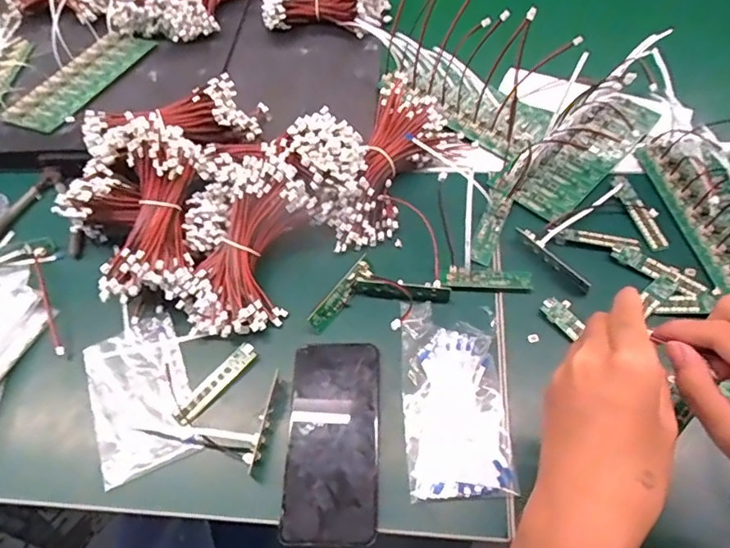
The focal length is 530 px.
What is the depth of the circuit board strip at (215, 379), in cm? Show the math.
Edges: (253, 345), (177, 421)
Real size ≈ 9.1 cm
Apparent size = √((253 − 177)² + (421 − 345)²) = 107 px
Distance from the camera = focal length × real size ÷ apparent size = 530 × 9.1 ÷ 107 = 45.1 cm
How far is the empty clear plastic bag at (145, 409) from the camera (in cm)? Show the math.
Edges: (132, 318), (161, 466)
Real size ≈ 13.0 cm
Apparent size = √((161 − 132)² + (466 − 318)²) = 151 px
Distance from the camera = focal length × real size ÷ apparent size = 530 × 13.0 ÷ 151 = 45.6 cm
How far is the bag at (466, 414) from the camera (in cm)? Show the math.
Edges: (426, 302), (446, 499)
Real size ≈ 16.0 cm
Apparent size = √((446 − 426)² + (499 − 302)²) = 198 px
Distance from the camera = focal length × real size ÷ apparent size = 530 × 16.0 ÷ 198 = 42.8 cm
